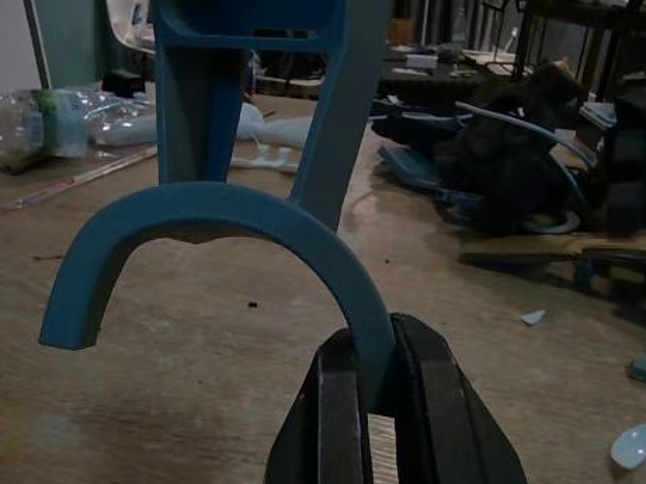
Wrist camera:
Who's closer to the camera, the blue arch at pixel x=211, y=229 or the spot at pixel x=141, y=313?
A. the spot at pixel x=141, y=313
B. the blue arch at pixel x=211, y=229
B
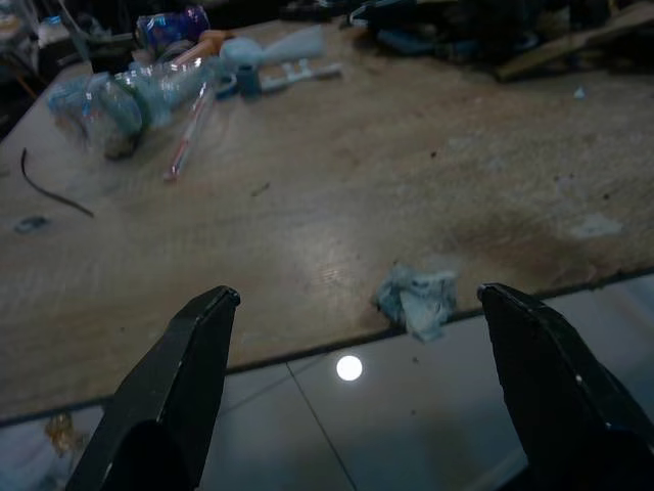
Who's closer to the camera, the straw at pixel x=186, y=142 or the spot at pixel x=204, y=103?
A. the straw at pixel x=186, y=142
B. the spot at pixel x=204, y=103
A
